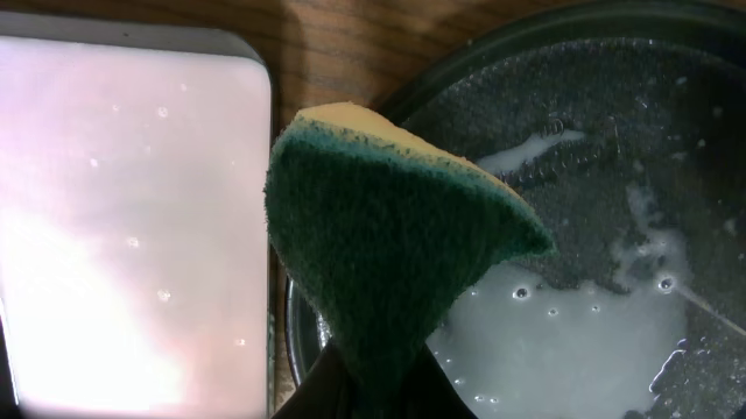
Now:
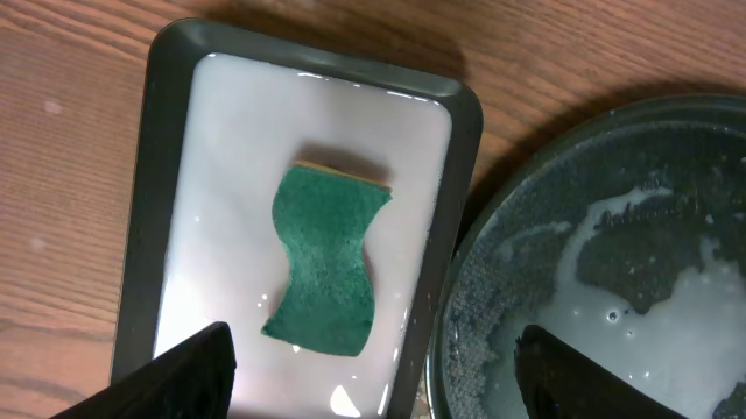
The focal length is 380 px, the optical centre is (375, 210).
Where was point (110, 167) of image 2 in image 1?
out of view
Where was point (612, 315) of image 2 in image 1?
[520, 293]
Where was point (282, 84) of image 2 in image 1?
[66, 64]
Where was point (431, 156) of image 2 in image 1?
[261, 128]
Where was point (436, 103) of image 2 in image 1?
[252, 61]
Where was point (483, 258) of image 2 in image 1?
hidden
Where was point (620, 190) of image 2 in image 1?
[512, 140]
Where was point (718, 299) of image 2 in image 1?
[658, 262]
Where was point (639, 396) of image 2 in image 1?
on the gripper
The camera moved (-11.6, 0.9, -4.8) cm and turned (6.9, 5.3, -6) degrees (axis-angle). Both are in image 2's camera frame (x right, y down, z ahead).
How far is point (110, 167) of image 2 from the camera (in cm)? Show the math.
Match in image 1: out of view, so can't triangulate
Depth: about 24.4 cm
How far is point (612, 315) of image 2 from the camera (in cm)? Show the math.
Match in image 1: (520, 293)
Lens distortion: small
Corrected for the turn = (520, 293) rotated by (-6.9, -5.3, 6) degrees = (474, 352)
Disparity in x = 474 - 612 = -138 px
Pixels from centre = 474 - 375 = 99 px
Depth = (focal length * move right - pixels from centre * move ahead) / disparity = (380 * (-11.6) - 99 * (-4.8)) / (-138) = (-4408 - (-475.2)) / (-138) = -3932.8 / (-138) = 28.5 cm
